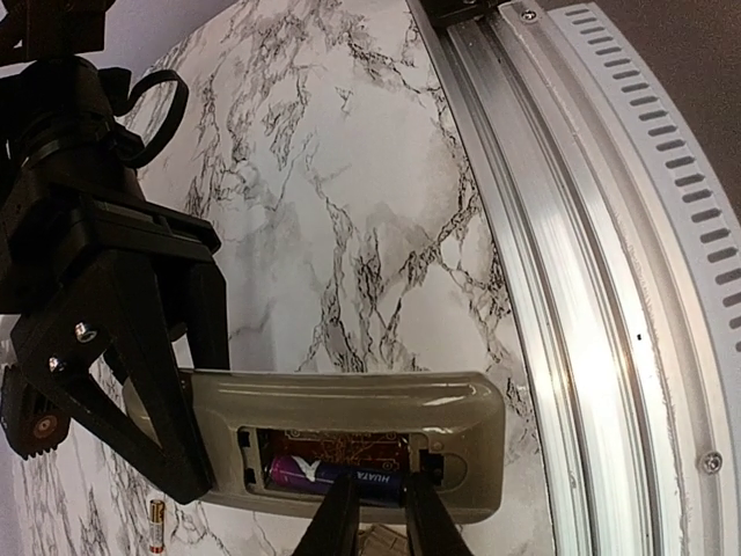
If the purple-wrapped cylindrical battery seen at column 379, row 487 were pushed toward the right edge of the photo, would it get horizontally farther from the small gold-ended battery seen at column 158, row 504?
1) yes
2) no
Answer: 1
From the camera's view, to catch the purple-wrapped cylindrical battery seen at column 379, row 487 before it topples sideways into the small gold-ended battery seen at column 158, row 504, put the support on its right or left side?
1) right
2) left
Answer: 2
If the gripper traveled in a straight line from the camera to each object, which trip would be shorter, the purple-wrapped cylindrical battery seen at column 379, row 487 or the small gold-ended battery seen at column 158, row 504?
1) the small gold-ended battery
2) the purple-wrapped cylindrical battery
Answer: 2
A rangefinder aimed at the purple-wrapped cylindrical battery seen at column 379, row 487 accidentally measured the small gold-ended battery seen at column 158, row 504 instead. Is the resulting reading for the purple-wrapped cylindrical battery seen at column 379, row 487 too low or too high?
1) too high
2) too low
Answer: 1
